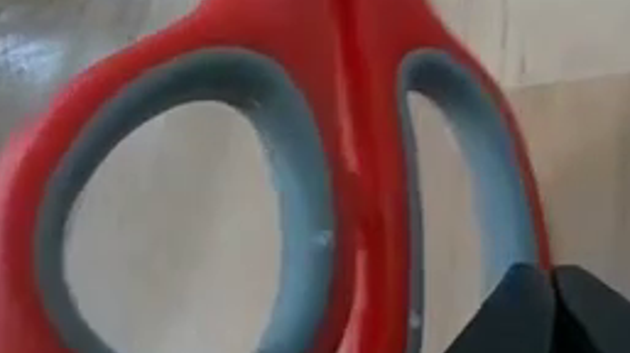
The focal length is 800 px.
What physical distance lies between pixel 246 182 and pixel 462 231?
0.147 ft

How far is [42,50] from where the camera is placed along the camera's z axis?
203mm

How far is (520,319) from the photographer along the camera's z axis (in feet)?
0.27

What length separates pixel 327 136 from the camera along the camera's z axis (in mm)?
107

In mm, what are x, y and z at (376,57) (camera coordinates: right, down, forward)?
(9, -17, 113)

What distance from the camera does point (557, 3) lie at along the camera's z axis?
0.478ft

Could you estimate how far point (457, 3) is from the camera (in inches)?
6.16

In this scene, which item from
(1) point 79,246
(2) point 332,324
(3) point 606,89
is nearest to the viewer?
(2) point 332,324

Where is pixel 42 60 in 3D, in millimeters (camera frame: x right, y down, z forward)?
(-61, -27, 201)

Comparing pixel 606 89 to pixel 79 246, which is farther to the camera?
pixel 79 246

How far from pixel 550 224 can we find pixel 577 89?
0.088 feet

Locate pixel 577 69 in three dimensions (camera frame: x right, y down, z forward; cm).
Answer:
(4.7, -1.9, 13.6)

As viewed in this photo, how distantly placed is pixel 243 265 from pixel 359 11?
0.168 feet

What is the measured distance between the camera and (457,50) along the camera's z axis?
0.392ft

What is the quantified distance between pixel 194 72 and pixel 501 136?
4.5 cm

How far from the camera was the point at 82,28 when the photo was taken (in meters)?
0.20

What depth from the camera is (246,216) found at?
148 mm

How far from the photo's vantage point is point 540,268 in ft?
0.36

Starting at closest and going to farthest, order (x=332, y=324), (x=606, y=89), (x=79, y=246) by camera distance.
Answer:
1. (x=332, y=324)
2. (x=606, y=89)
3. (x=79, y=246)

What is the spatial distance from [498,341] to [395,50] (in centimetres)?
5.1

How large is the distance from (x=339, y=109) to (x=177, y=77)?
2.3cm
